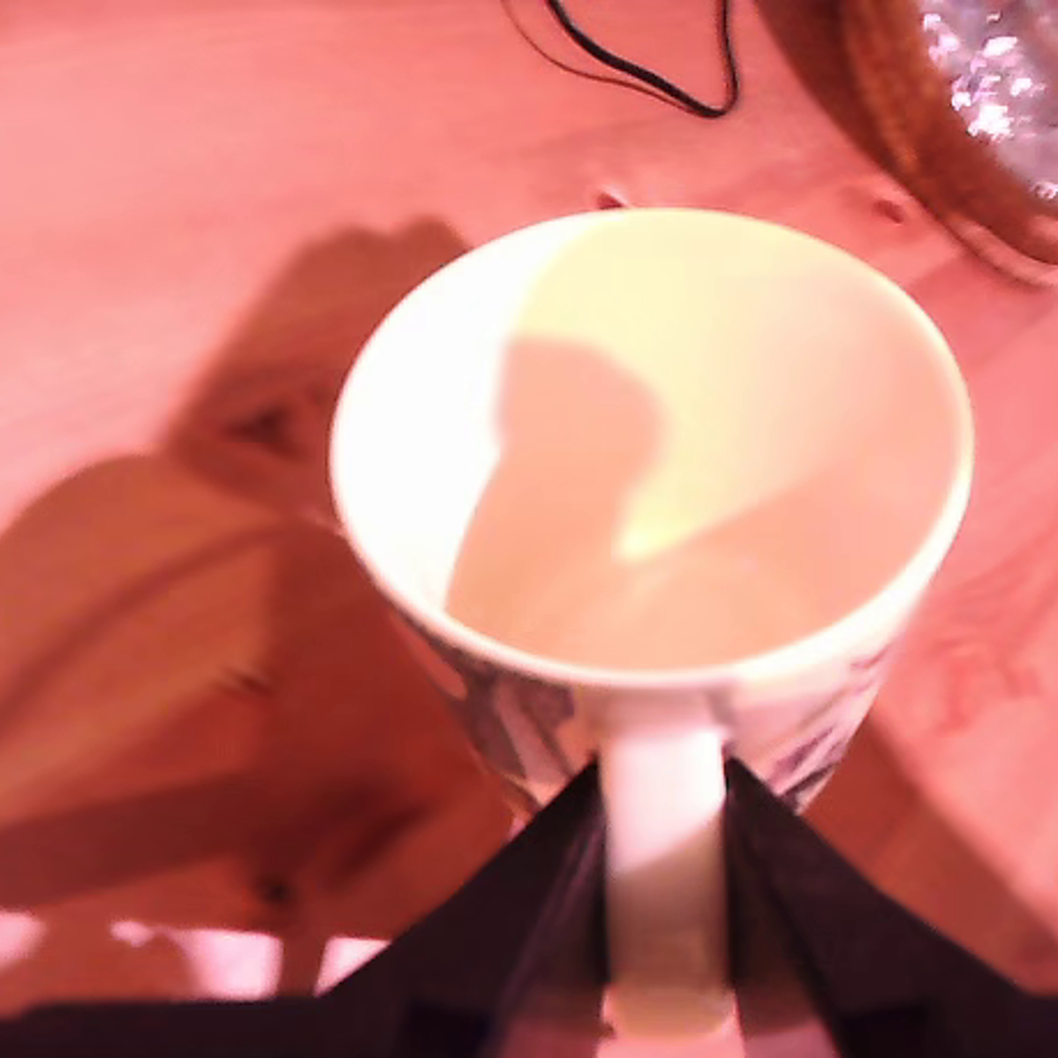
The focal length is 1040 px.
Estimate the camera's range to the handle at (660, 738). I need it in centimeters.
11.7 centimeters.

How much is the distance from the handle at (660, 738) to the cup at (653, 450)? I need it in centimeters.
8.2 centimeters.

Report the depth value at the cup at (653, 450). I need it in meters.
0.189 meters.

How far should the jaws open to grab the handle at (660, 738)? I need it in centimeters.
1.3 centimeters.

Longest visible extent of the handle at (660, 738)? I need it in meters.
0.038 meters.

